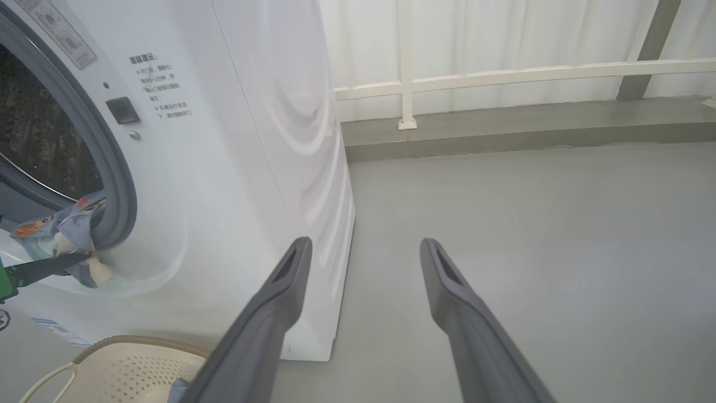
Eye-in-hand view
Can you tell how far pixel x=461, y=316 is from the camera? ~73 mm
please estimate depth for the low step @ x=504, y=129 ~993 mm
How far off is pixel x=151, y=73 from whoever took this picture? ~193 mm
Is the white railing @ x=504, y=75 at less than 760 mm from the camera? no
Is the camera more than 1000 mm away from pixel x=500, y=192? no
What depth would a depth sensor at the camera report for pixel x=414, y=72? ~1053 mm
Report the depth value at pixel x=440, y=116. ~1172 mm
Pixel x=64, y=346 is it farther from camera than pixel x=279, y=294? yes
